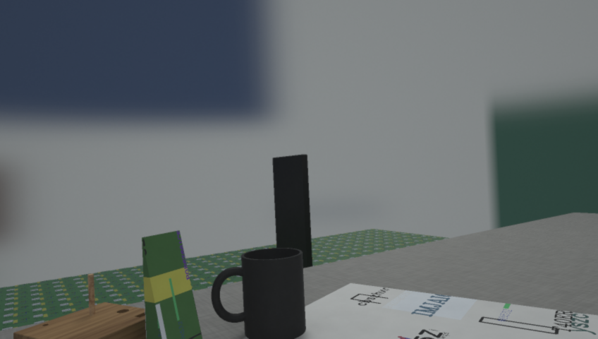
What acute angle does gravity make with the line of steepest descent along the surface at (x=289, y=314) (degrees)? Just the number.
0
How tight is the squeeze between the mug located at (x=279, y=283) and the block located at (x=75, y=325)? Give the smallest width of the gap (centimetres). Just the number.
9.9
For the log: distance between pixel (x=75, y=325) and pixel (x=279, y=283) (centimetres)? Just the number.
19.9
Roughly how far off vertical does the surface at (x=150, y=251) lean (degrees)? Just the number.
13
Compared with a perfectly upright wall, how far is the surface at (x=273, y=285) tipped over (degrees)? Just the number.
0
